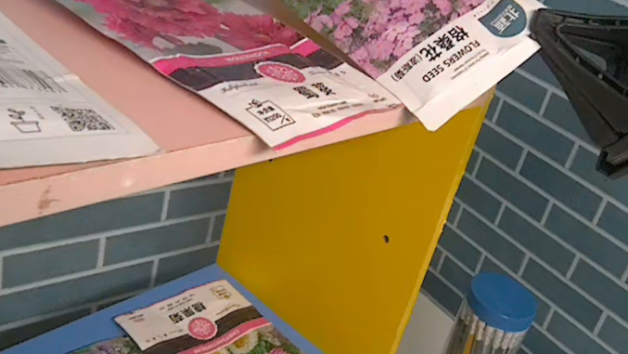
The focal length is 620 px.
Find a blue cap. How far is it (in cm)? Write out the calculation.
Pixel: (503, 303)
Endpoints: (469, 285), (534, 318)
Span in pixels = √((534 − 469)² + (318 − 285)²) = 73 px
Physical span ≈ 6.7 cm
Distance from the camera = focal length × physical span / span in pixels = 620 × 6.7 / 73 = 56.9 cm
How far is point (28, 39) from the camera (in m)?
0.240
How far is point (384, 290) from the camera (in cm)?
49.7
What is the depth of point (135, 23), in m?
0.287
